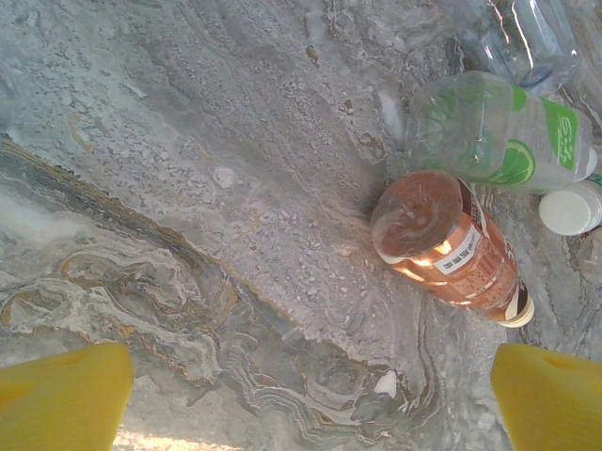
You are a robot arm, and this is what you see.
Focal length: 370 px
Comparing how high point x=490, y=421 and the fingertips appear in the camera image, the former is lower.
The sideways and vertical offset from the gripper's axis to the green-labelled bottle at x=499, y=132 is 9.9 centimeters to the right and 3.3 centimeters up.
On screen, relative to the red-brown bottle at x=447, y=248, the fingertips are lower.
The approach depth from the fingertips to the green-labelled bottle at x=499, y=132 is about 12.7 centimeters.
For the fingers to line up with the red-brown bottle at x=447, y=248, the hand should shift 6.5 centimeters to the right.
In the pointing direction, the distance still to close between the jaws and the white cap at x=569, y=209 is 19.4 centimeters.
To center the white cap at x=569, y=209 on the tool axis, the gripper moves 20.1 centimeters to the right and 3.9 centimeters down.
